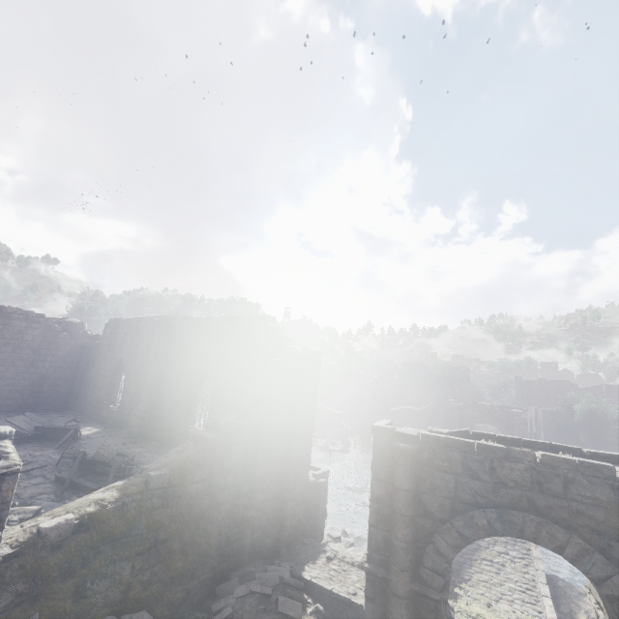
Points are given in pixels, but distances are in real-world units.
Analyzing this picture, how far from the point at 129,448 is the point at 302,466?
29.2ft

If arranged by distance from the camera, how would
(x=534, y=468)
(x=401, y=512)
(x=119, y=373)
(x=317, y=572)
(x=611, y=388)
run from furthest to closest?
(x=611, y=388) > (x=119, y=373) > (x=317, y=572) > (x=401, y=512) > (x=534, y=468)

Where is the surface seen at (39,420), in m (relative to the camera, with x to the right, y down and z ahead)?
(-13.79, 5.65, 15.79)

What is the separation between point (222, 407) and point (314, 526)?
21.5 feet

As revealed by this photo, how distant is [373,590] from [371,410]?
3654 cm

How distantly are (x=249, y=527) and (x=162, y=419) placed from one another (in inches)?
361

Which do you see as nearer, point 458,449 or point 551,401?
point 458,449

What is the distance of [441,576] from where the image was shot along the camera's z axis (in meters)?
7.88

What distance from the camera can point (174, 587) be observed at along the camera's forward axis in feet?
25.8

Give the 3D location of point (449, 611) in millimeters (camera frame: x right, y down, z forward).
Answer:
(4300, 9300, 9523)

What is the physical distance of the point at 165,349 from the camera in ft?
58.4

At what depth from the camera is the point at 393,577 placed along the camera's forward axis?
8219 millimetres

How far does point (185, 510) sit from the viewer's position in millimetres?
8289

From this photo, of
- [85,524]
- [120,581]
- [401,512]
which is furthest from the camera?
[401,512]

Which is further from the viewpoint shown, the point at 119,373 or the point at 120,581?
the point at 119,373

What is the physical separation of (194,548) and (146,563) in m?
1.40

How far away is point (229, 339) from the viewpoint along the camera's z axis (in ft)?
50.6

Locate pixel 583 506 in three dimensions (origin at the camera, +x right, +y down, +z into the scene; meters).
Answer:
(6.25, 4.49, 7.06)

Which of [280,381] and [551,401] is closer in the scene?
[280,381]

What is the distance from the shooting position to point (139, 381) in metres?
18.9

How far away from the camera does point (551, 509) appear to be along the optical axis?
7301 millimetres

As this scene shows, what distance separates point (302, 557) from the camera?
11.0m

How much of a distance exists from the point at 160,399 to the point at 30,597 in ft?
40.5
